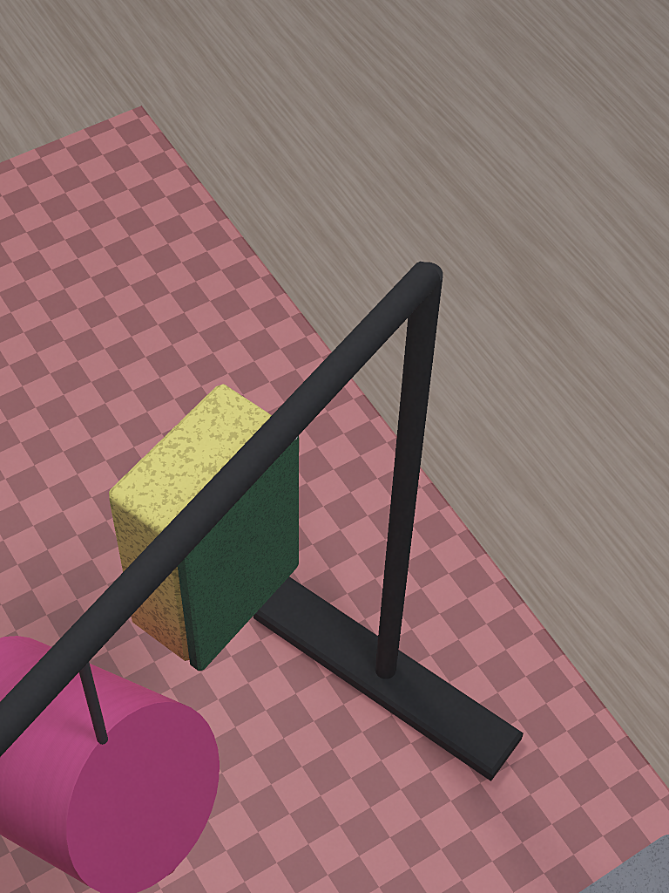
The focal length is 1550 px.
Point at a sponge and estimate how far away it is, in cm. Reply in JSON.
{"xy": [231, 546], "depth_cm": 54.9}
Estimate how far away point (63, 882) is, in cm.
78.8
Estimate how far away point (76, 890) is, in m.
0.786
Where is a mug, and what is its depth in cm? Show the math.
Position in the image: (110, 787)
Edges: (58, 867), (159, 694)
Size in the image = √((159 - 58)² + (867 - 694)²) = 200 px
Real size ≈ 7.0 cm
Depth = focal length × real size / size in the image = 1550 × 7.0 / 200 = 54.2 cm
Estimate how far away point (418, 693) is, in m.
0.837
